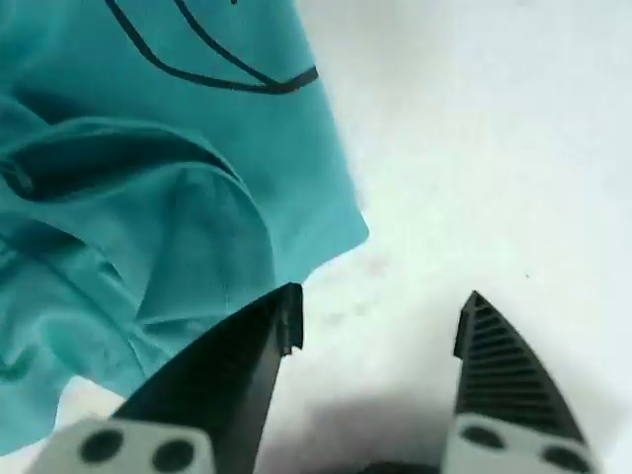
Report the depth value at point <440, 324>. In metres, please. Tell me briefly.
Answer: Along the camera's viewing axis, point <440, 324> is 0.219 m out.
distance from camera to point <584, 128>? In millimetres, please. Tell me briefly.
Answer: In this image, the depth of point <584, 128> is roughly 199 mm.
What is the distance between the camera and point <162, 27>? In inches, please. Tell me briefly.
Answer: From the lens, point <162, 27> is about 6.1 in away.
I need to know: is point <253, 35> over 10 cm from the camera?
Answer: Yes.
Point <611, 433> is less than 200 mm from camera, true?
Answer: No.
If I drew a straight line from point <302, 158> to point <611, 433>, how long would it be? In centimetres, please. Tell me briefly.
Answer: A straight line from point <302, 158> to point <611, 433> would be 24.8 cm long.
